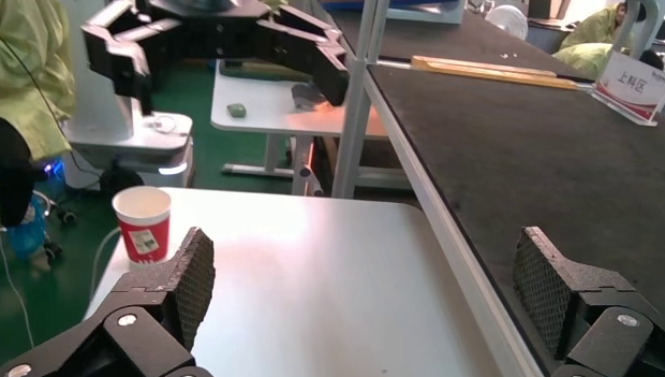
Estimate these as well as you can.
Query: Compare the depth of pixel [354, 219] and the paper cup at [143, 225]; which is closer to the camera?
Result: the paper cup at [143, 225]
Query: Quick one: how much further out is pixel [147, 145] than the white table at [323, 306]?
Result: about 1.23 m
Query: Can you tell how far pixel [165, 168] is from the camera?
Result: about 2.03 m
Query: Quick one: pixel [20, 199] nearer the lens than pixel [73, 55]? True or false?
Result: true
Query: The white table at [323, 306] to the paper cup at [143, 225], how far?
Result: about 0.29 m
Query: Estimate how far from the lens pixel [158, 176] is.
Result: about 2.00 m
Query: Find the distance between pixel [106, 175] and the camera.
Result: about 2.01 m
